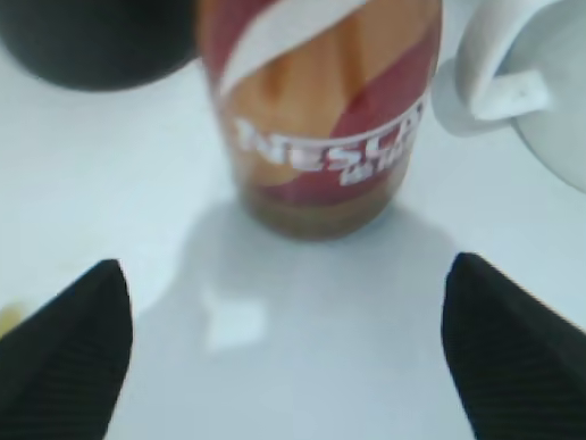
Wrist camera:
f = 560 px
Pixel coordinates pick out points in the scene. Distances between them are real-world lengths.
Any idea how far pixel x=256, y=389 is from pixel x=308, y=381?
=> 0.5 inches.
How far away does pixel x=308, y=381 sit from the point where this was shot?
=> 5.0 inches.
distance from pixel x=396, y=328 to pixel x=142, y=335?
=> 2.3 inches.
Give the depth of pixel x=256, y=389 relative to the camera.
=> 5.0 inches.
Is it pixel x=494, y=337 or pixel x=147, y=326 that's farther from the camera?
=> Pixel x=147, y=326.
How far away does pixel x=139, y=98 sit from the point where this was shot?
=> 6.6 inches.
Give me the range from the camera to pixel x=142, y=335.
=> 5.2 inches.
